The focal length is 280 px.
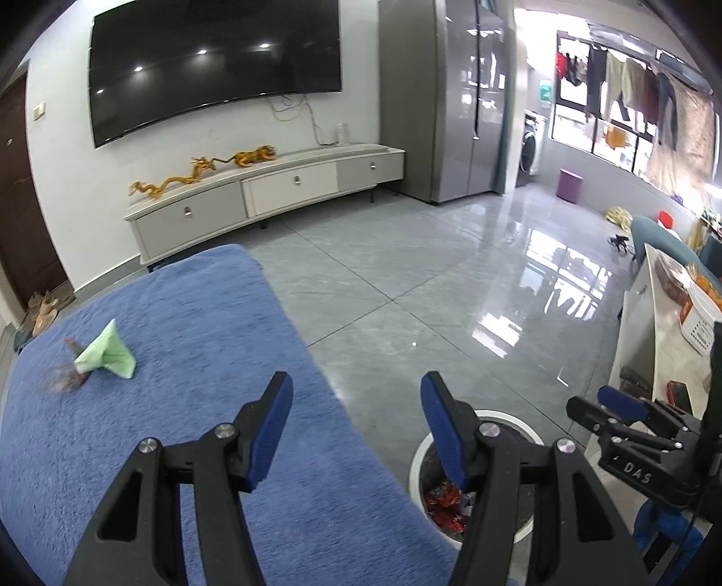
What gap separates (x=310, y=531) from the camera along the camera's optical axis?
14.0cm

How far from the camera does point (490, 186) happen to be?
2.119m

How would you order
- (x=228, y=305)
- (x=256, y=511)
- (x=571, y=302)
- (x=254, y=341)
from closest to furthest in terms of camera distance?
(x=256, y=511) < (x=254, y=341) < (x=228, y=305) < (x=571, y=302)

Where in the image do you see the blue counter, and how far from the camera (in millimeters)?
(203, 315), 304 millimeters

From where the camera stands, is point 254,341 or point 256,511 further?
point 254,341

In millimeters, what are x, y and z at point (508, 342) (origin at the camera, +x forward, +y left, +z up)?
(870, -533, -136)

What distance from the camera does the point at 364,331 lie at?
3.050ft

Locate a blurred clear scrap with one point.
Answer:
(61, 381)

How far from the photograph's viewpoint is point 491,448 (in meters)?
0.068

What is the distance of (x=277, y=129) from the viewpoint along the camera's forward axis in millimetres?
1427

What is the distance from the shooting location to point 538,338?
87.2 cm

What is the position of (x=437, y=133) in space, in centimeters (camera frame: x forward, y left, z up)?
(151.3, -52.1, 111.6)

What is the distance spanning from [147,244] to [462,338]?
58.05 inches

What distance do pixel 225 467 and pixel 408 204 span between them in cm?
200.9

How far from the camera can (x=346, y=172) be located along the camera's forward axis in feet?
5.263

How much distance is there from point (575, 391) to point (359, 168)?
168.3cm

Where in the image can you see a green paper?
(108, 354)

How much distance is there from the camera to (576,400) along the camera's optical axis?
0.153m

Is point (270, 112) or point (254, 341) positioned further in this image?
point (270, 112)

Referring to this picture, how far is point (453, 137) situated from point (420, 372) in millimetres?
1587
